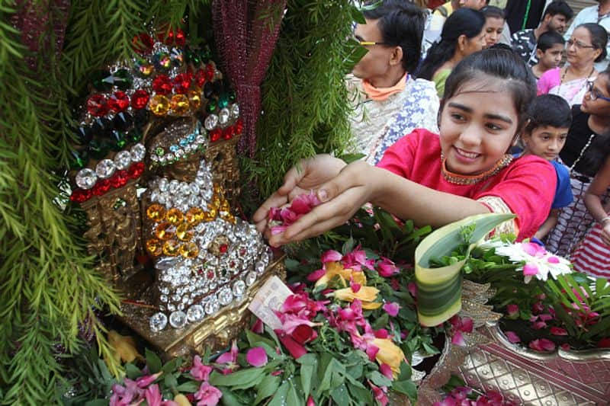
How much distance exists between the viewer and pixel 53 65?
0.50 m

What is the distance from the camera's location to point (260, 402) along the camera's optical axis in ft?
2.29

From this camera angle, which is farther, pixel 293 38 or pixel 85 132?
pixel 293 38

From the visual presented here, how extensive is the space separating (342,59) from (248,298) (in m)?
0.47

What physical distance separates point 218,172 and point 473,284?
1.77 feet

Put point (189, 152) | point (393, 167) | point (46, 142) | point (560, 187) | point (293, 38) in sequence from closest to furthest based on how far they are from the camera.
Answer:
point (46, 142) → point (189, 152) → point (293, 38) → point (393, 167) → point (560, 187)

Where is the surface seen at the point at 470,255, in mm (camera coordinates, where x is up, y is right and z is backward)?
(-104, 328, -918)

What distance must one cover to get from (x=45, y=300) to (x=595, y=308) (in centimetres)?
94

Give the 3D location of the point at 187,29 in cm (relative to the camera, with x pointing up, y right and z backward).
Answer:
(27, -18, -73)

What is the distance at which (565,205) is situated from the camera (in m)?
1.77

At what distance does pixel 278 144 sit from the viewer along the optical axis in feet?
2.95

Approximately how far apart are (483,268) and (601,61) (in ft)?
9.15

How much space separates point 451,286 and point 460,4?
337cm

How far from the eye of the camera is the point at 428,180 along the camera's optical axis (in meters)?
1.29

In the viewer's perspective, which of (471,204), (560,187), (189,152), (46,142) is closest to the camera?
(46,142)

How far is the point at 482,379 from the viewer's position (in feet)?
3.38

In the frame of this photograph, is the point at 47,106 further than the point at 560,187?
No

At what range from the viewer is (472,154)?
1139 millimetres

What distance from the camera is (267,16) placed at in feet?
2.31

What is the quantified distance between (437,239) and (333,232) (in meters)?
0.25

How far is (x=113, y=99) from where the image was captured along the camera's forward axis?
589 mm

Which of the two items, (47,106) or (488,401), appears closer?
(47,106)

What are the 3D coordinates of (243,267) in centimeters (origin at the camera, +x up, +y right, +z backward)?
(-12, -11, -84)
